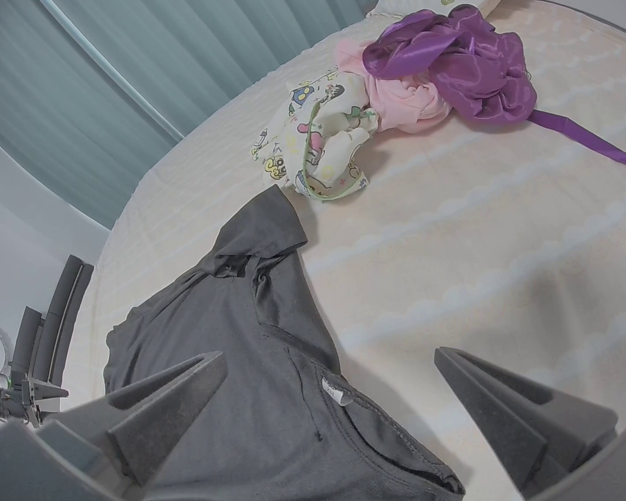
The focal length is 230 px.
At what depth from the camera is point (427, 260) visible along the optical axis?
175 mm

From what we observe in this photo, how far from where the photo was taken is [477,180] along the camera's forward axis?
18.0cm

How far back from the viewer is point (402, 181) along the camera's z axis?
8.91 inches

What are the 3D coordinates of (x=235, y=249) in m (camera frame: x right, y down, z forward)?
(-0.089, -0.001, 0.255)

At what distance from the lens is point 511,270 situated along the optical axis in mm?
135

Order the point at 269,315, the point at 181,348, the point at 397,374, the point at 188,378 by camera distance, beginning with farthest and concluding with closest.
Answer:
the point at 181,348 > the point at 269,315 > the point at 397,374 > the point at 188,378

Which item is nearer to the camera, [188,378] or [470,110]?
[188,378]

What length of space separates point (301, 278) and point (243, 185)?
0.829 feet

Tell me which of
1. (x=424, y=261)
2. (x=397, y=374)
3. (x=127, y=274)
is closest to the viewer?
(x=397, y=374)

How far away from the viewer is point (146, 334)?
0.339m

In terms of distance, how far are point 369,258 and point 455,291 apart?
8.0 centimetres

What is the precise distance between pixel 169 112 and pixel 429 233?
177.4cm

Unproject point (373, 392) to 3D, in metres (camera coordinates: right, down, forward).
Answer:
(0.044, 0.105, 0.150)

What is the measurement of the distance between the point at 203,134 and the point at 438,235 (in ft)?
3.296

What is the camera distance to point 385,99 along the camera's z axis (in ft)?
0.721

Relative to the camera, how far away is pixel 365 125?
245 millimetres

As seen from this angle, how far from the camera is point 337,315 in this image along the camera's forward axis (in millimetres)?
195

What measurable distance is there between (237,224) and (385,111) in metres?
0.215

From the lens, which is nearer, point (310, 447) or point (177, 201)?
point (310, 447)

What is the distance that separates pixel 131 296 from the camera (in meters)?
0.460

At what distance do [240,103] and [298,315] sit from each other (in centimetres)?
95.6

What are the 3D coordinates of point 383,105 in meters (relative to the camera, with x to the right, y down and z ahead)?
(0.079, -0.164, 0.223)

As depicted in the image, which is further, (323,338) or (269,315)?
(269,315)
